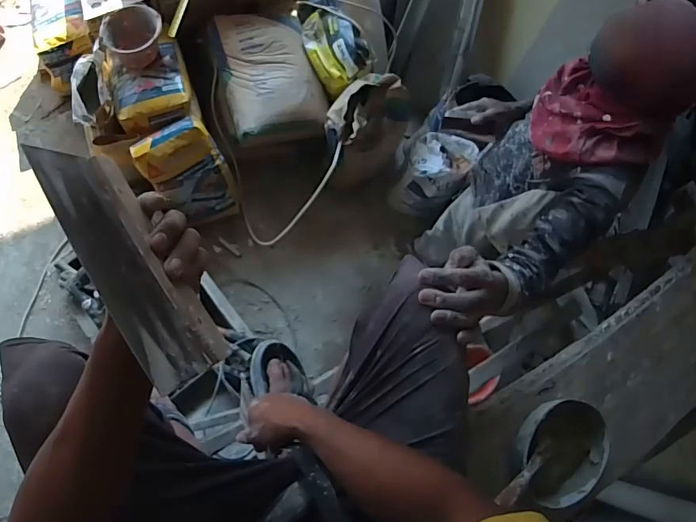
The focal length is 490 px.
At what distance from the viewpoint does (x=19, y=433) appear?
0.340 meters

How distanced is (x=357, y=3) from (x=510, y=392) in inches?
74.01

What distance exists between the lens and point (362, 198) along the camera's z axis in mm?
1918

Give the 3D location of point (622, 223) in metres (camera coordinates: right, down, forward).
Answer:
(1.536, -0.169, 2.367)

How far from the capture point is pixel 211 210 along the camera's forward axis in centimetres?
185.6

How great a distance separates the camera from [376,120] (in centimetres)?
174.1

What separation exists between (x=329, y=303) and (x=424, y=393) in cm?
142.9

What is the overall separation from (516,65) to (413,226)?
2.523 feet

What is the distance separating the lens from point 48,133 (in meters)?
1.912

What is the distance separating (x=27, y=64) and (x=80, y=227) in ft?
8.038

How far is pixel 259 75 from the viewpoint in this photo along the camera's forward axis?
1.735 metres

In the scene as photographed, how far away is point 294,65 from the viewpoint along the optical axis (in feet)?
5.813

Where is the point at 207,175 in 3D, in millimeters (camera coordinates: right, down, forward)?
(-518, -319, 1739)

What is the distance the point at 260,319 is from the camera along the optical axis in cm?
192.9

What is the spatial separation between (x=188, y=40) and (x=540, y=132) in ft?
5.020

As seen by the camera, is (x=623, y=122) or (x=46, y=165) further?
(x=623, y=122)

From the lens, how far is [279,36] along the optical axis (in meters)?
1.758

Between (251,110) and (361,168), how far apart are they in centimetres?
45.9

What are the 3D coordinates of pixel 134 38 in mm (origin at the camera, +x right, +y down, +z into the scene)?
(-784, -854, 1580)
